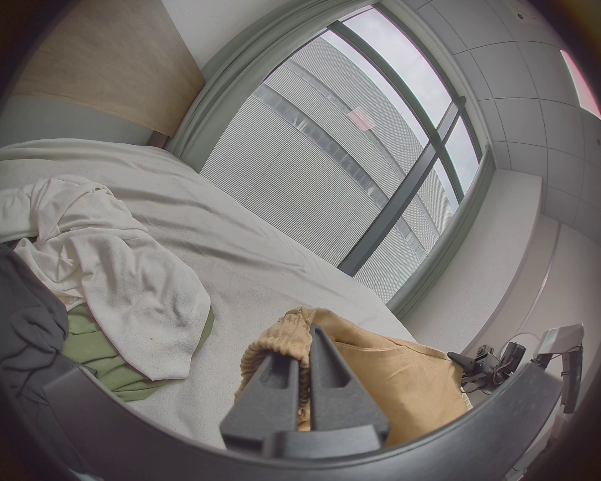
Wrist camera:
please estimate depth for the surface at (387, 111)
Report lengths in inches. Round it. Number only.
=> 39
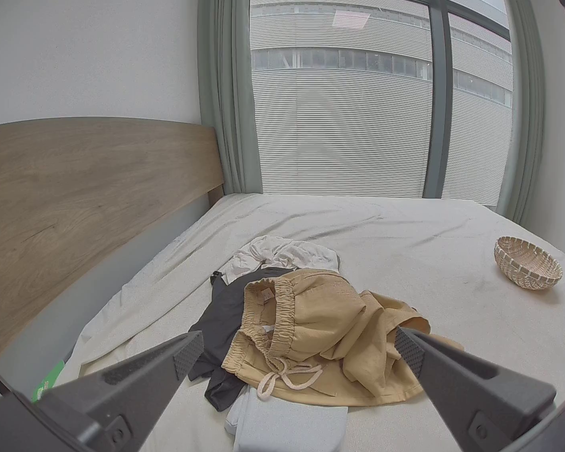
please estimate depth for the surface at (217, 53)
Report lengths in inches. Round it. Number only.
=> 41
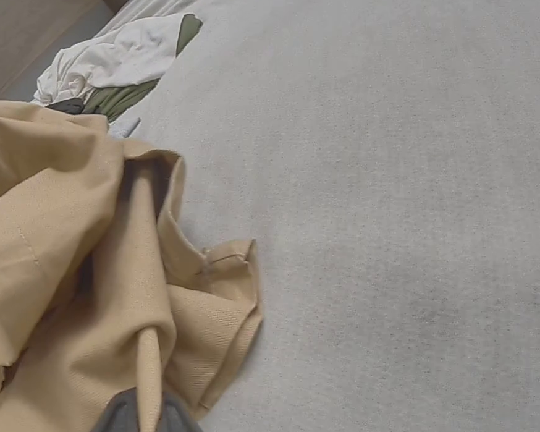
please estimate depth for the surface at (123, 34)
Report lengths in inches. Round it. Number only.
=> 15
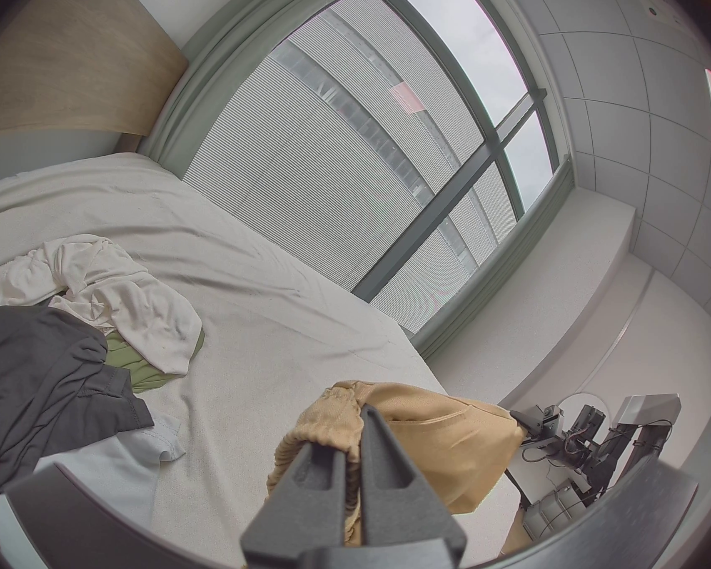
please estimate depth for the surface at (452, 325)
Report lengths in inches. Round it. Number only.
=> 74
